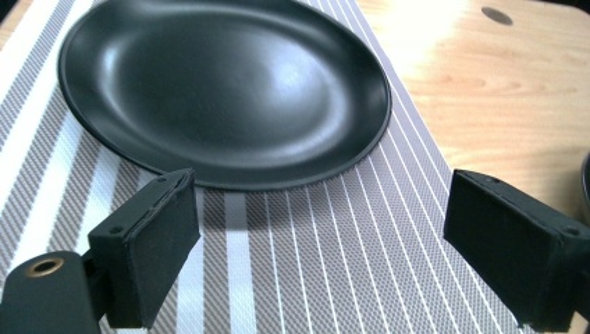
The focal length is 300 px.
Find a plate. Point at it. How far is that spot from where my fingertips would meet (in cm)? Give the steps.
Where the fingertips would meet: at (320, 187), depth ≈ 11.4 cm
Plate: at (223, 89), depth ≈ 21.4 cm
Ahead = object depth - fingertip depth = 21.4 - 11.4 = 10.0 cm
Right of the fingertips ≈ -6.0 cm
Down from the fingertips ≈ -6.2 cm
Total distance = √(ahead² + right² + down²) = √(10.0² + (-6.0)² + (-6.2)²) = 13.2 cm
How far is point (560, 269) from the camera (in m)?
0.061
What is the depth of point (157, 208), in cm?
7.3
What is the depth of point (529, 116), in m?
0.294
